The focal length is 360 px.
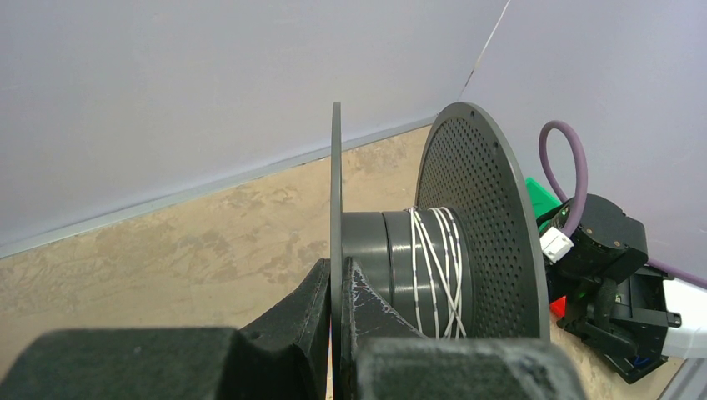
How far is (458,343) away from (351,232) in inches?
5.07

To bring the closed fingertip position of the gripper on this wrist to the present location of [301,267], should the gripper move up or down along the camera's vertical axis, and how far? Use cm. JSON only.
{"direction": "down", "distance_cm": 8.5}

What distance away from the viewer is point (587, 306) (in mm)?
325

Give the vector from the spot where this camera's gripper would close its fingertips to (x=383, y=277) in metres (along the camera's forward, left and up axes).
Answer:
(0.003, -0.018, -0.006)

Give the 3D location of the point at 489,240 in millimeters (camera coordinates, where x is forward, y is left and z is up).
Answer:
(141, -52, -15)

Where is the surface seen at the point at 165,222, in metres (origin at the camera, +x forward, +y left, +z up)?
(0.608, 0.330, -0.032)

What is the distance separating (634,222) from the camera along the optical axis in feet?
0.968

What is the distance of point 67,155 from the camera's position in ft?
1.658

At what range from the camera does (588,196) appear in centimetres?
30.2

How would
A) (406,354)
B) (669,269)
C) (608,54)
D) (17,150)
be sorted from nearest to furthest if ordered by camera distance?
1. (406,354)
2. (669,269)
3. (17,150)
4. (608,54)

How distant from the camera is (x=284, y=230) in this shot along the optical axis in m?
0.650

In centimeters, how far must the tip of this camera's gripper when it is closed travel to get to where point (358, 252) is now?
1.1

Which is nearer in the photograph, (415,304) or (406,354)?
(406,354)

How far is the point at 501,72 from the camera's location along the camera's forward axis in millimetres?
852

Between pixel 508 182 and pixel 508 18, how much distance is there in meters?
0.823

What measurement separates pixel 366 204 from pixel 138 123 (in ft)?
1.358

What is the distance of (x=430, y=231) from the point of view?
16.3 centimetres

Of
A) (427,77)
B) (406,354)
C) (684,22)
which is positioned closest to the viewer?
(406,354)

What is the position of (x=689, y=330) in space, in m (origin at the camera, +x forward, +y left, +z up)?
(0.301, -0.280, -0.108)

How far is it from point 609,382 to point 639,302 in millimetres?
393

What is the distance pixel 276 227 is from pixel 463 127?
0.526 m

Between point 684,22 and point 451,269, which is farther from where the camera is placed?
point 684,22

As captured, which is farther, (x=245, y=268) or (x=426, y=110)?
(x=426, y=110)

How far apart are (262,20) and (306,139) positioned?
0.283 meters

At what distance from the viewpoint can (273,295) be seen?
57.4 centimetres

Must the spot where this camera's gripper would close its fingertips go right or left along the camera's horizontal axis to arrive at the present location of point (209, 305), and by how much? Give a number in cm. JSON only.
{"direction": "left", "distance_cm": 21.9}

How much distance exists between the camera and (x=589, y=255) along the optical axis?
11.24 inches
